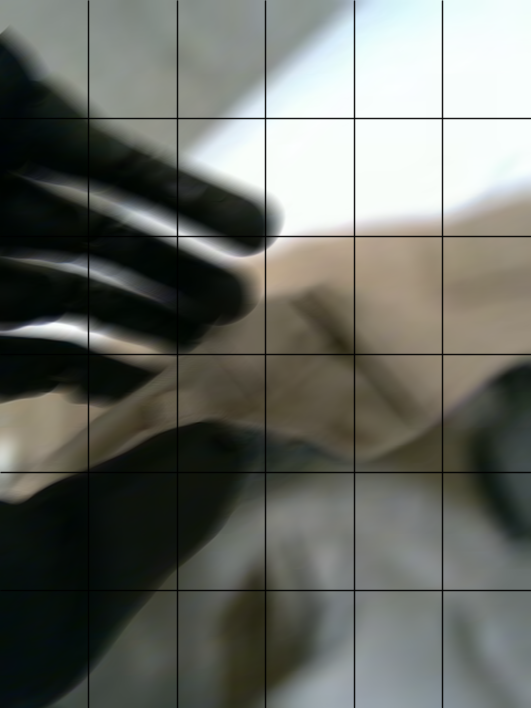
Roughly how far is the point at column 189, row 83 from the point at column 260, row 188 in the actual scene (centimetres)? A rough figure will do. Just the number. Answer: 37
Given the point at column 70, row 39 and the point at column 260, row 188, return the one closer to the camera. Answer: point at column 260, row 188
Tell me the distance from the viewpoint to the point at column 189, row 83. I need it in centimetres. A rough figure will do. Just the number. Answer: 65
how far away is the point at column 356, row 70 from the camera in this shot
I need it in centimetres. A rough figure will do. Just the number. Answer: 42
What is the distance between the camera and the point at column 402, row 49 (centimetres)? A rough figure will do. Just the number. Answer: 38
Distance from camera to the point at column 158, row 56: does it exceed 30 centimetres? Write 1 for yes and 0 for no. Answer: 1
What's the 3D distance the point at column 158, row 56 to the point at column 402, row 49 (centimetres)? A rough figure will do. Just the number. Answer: 40
